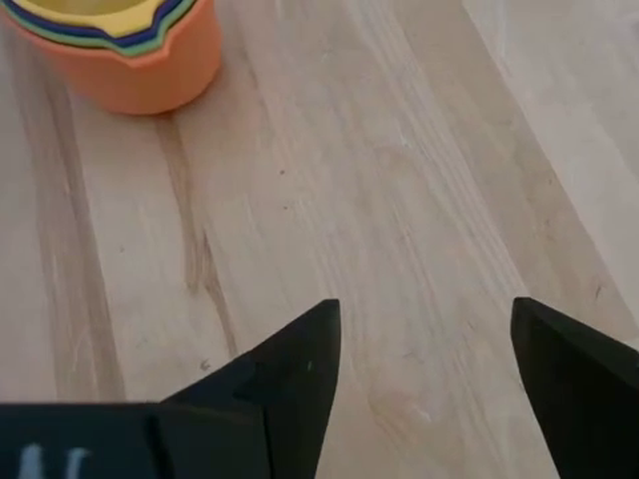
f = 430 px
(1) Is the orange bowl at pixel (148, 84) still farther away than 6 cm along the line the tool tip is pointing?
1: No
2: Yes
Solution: 2: Yes
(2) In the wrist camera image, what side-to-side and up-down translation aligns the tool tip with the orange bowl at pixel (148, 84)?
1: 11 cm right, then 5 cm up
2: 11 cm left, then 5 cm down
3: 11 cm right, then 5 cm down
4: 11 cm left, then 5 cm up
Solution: 4: 11 cm left, then 5 cm up
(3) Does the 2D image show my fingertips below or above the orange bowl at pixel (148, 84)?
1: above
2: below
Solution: 2: below
